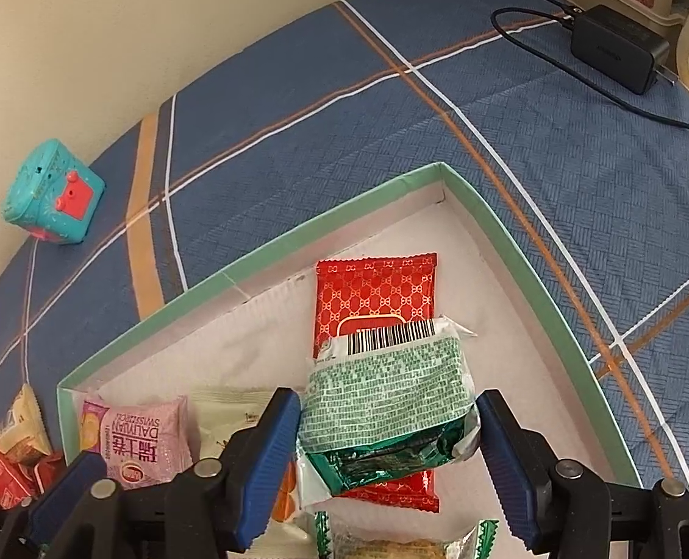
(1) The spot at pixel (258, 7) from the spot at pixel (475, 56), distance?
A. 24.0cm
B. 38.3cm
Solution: A
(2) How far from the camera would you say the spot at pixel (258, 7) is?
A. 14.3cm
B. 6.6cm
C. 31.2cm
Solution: C
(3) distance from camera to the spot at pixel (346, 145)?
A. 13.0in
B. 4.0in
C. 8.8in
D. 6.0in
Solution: C
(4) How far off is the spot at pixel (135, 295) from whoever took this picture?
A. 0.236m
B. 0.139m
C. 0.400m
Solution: A
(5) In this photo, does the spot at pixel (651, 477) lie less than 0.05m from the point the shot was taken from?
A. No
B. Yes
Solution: A
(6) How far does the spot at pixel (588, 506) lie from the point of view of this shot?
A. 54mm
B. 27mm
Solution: A
